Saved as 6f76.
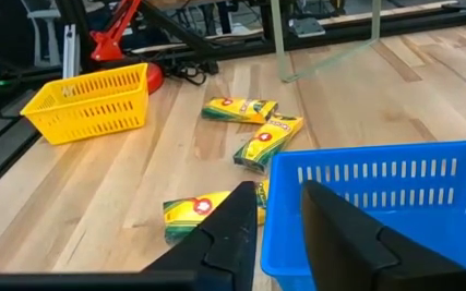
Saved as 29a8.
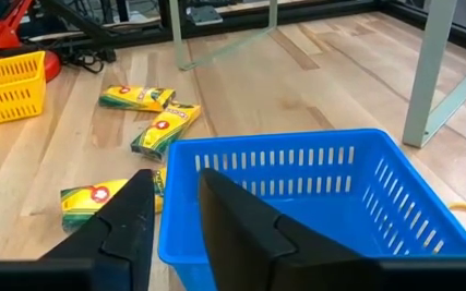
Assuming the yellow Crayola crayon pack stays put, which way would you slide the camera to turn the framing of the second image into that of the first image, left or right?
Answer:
left
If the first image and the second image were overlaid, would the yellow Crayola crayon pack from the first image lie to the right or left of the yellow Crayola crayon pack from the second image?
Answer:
right
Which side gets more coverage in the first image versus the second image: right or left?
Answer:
left
